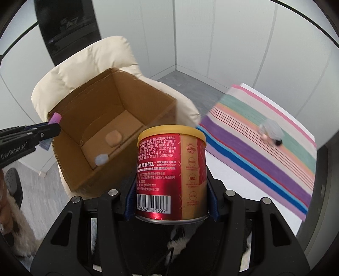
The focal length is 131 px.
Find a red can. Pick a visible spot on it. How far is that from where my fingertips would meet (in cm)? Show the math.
Where the fingertips would meet: pixel (171, 170), depth ≈ 12.9 cm
Red can: pixel (172, 172), depth ≈ 7.9 cm
Forward = object depth − fingertip depth = 7.9 − 12.9 = -5.0 cm
Right of the fingertips ≈ 0.0 cm
Down from the fingertips ≈ -1.3 cm
Total distance = √(forward² + right² + down²) = √((-5.0)² + 0.0² + (-1.3)²) = 5.2 cm
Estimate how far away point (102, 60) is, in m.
0.435
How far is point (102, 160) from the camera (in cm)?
39.2
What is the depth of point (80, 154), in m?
0.388
